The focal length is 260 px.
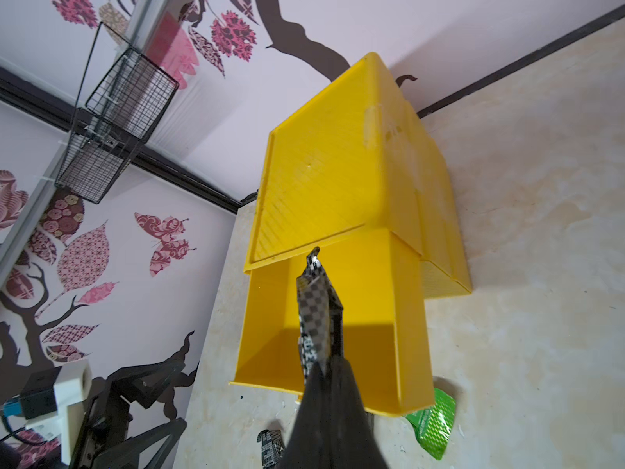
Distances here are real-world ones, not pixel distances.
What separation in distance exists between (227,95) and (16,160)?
0.48m

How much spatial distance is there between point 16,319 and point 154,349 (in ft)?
0.92

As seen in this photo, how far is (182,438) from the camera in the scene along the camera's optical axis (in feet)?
2.25

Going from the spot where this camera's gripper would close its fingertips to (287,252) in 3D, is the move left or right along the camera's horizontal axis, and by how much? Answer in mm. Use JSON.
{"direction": "left", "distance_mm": 31}

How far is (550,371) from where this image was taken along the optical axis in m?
0.26

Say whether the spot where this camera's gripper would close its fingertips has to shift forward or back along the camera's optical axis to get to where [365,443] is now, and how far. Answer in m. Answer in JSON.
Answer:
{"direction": "back", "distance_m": 0.034}

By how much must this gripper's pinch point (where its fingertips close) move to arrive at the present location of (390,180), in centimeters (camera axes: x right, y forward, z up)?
(5.8, 11.7, 8.9)

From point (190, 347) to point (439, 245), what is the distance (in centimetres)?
79.8

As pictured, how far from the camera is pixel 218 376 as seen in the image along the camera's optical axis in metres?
0.67

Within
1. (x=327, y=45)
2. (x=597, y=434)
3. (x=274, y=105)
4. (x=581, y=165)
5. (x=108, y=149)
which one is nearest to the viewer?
(x=597, y=434)

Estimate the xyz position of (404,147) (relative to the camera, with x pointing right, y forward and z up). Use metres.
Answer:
(0.095, 0.263, 0.084)

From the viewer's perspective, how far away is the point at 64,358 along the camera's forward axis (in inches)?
24.82

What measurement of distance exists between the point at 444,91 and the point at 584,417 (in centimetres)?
48.4

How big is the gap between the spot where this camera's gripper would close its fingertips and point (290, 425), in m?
0.46

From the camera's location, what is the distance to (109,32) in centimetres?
49.9

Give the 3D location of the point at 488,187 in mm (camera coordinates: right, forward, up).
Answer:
(253, 360, 63)

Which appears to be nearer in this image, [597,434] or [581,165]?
[597,434]

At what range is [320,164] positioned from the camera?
0.28 metres

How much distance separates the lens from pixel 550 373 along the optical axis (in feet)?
0.85

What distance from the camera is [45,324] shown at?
2.029 feet

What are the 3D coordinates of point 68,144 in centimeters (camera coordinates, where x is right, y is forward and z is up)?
(-54.8, 62.0, 19.1)

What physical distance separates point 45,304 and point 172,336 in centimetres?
28.3

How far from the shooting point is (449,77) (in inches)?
18.08

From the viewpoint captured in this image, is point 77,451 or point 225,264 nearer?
point 77,451

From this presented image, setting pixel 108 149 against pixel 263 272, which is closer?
pixel 263 272

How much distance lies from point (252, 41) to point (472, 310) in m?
0.55

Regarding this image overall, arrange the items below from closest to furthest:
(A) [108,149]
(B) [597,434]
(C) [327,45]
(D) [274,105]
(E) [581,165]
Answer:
(B) [597,434], (E) [581,165], (C) [327,45], (D) [274,105], (A) [108,149]
